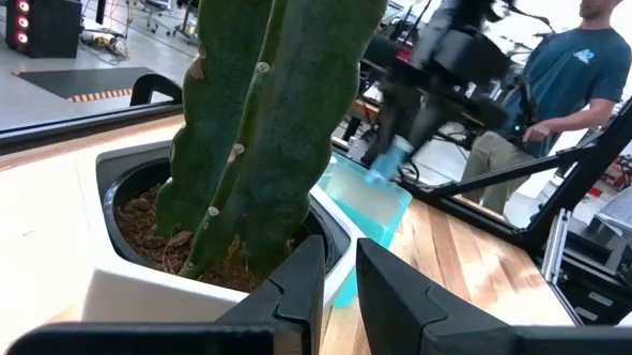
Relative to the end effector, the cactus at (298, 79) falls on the left.
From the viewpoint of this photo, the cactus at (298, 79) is 5.2 inches away.
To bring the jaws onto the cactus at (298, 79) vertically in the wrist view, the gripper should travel 2.0 inches up.
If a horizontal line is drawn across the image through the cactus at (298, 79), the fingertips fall below it.
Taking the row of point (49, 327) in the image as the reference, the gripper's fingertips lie above it.
